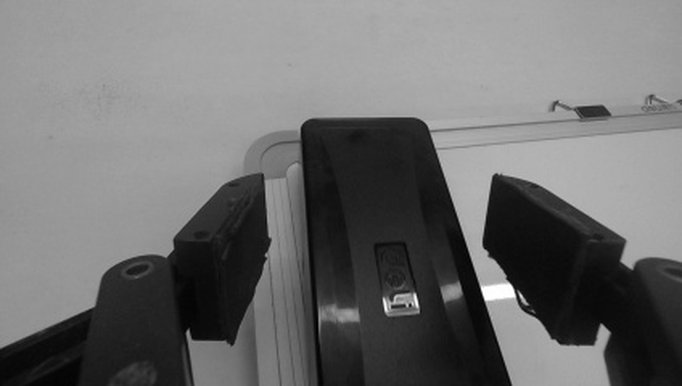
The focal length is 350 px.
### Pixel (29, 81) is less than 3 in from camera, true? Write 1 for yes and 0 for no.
0

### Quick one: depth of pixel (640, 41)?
10.0 in

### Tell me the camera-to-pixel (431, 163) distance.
4.3 in

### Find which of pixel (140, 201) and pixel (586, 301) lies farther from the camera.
pixel (140, 201)

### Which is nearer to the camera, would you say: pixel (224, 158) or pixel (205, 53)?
pixel (224, 158)

